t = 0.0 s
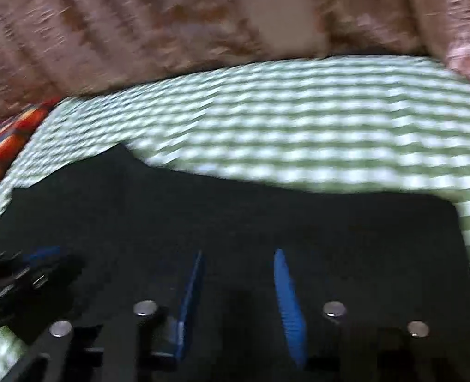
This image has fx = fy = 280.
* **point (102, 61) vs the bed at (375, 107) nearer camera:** The bed at (375, 107).
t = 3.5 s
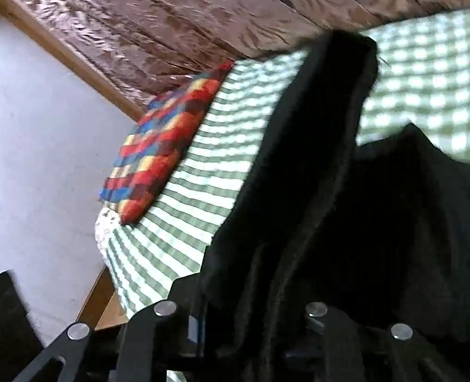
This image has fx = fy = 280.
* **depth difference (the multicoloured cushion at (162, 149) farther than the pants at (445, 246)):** 17.3 inches.
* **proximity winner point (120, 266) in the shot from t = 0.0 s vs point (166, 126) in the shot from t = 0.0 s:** Point (120, 266) in the shot from t = 0.0 s.
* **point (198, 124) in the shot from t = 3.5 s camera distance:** 23.8 inches.
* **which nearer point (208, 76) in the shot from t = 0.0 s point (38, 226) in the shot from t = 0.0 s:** Point (38, 226) in the shot from t = 0.0 s.
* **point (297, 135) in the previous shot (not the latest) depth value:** 11.5 inches.
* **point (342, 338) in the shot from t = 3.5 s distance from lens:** 2.5 inches.
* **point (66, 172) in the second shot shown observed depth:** 60.2 inches.
